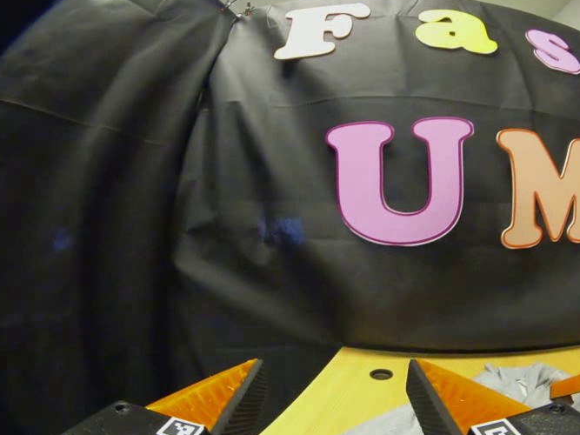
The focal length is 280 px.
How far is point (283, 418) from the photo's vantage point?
353 mm

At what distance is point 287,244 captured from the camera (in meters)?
0.641

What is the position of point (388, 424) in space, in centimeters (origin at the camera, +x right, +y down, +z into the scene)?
(13.7, 37.1, 30.1)

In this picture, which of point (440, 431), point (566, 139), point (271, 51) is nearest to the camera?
point (440, 431)

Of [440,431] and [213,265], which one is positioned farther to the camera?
[213,265]

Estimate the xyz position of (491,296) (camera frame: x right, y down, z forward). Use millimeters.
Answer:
(441, 194, 473)

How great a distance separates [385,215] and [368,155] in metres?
0.160

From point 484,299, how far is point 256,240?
552 millimetres

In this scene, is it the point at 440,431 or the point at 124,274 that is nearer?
the point at 440,431

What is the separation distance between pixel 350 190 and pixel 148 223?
458mm

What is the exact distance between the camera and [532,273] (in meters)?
0.431

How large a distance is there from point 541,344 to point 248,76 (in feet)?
3.711

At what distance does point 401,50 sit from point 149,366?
3.591 ft

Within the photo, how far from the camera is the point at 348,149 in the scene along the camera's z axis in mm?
615

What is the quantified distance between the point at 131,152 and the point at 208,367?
0.625 meters

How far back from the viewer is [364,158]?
600 millimetres

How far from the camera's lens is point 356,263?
0.603 m

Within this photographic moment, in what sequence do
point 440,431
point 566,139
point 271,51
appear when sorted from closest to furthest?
1. point 440,431
2. point 566,139
3. point 271,51

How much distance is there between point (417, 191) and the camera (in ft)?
1.820

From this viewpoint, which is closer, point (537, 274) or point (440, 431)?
point (440, 431)

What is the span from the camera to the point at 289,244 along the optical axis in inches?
25.23

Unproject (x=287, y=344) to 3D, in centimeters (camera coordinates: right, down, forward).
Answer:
(-1.8, 36.2, 64.1)

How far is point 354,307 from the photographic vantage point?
0.613 m
